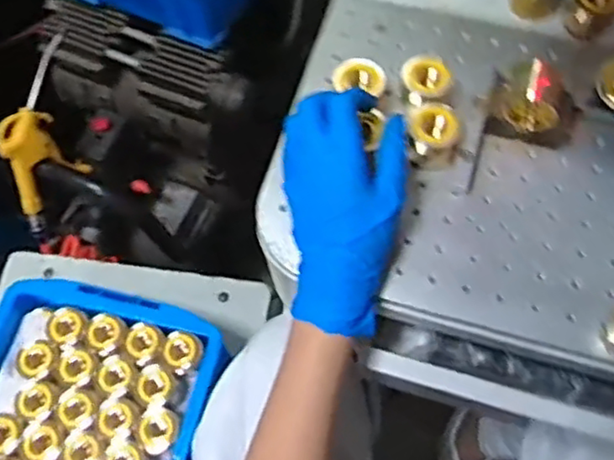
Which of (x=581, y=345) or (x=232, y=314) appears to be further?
(x=232, y=314)

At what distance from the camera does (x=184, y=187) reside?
3.357 feet

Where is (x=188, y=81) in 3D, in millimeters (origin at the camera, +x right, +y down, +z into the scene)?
(-153, -192, 845)

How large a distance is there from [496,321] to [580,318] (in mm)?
60

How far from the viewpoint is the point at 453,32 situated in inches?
22.22

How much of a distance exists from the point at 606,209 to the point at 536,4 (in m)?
0.194

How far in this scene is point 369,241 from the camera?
0.448 m

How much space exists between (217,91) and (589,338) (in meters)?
0.557

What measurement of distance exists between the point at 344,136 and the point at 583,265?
0.669ft

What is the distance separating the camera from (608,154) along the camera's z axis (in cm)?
51.4

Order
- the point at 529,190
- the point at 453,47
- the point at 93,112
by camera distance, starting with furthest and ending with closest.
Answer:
the point at 93,112 > the point at 453,47 > the point at 529,190

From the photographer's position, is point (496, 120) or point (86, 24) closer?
point (496, 120)

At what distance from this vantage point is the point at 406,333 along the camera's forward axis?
549 mm

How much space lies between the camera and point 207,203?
3.426ft

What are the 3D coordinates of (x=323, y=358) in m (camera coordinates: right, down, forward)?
(0.011, 0.085, 0.433)

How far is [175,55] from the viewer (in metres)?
0.865

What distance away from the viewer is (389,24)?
22.68 inches

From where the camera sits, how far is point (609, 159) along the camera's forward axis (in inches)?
20.20

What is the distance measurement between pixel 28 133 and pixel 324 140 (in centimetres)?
47.5

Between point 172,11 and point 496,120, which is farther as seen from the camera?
point 172,11

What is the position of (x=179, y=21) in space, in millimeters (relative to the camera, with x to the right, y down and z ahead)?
(-160, -262, 821)

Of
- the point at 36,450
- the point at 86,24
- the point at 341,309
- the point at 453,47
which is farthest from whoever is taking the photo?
the point at 86,24

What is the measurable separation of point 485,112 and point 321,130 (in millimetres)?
151
